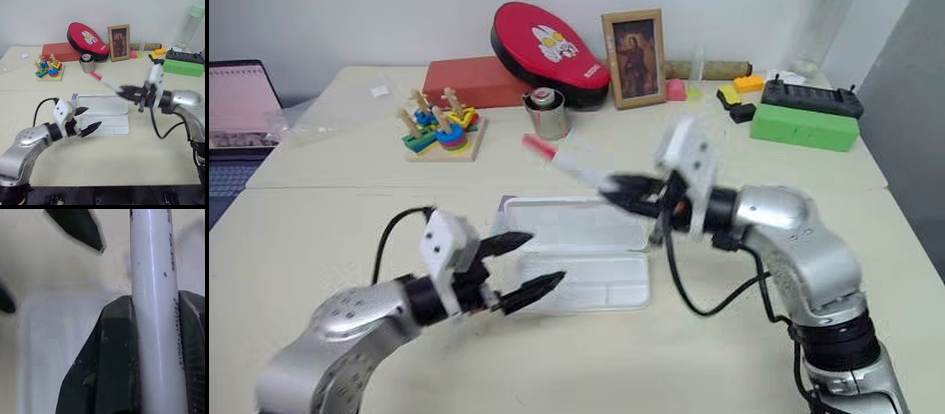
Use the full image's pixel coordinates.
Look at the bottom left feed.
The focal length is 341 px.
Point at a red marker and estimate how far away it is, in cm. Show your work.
Pixel: (151, 270)
Edge pixels: (131, 277), (176, 274)
Span in pixels = sqrt((176 - 131)^2 + (277 - 274)^2) = 45 px
True span: about 1.3 cm
Depth = focal length * true span / span in pixels = 341 * 1.3 / 45 = 9.9 cm
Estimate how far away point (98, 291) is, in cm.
29.7
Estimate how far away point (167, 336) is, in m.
0.09
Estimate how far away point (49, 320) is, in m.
0.27
